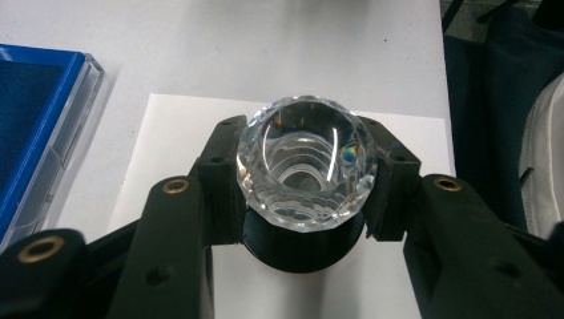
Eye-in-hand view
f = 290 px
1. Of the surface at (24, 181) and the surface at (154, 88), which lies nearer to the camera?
The surface at (24, 181)
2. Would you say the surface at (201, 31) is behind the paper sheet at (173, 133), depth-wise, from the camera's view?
Yes
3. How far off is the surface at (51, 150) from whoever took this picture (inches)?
4.9 inches
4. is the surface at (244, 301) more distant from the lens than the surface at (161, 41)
No
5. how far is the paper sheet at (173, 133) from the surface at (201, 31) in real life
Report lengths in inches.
2.5 inches
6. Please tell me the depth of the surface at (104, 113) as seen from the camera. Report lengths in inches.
5.7 inches
